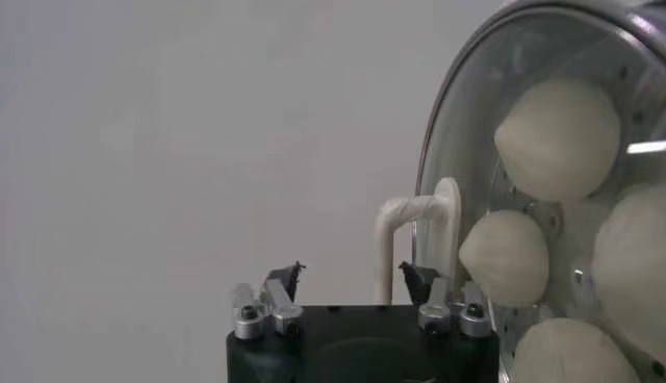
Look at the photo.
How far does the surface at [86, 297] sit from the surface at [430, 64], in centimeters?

59 cm

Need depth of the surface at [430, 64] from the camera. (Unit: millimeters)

497 mm

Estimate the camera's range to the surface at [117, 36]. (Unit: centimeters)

47 cm

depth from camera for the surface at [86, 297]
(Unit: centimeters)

47 cm

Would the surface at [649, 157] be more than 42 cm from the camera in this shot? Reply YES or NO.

NO

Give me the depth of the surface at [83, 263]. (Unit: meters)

0.47 m

